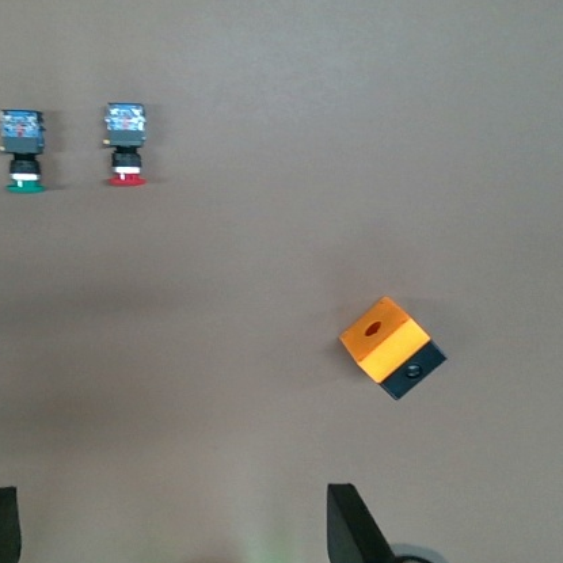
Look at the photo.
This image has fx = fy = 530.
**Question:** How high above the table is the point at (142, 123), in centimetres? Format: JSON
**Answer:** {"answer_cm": 2.5}

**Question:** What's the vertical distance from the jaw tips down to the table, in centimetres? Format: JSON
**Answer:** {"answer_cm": 42.8}

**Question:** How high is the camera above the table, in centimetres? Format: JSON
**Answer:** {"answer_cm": 56.4}

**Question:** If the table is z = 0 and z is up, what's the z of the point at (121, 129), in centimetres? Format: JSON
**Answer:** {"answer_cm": 2.6}

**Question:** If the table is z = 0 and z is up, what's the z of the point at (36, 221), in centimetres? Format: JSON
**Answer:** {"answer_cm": 0.0}

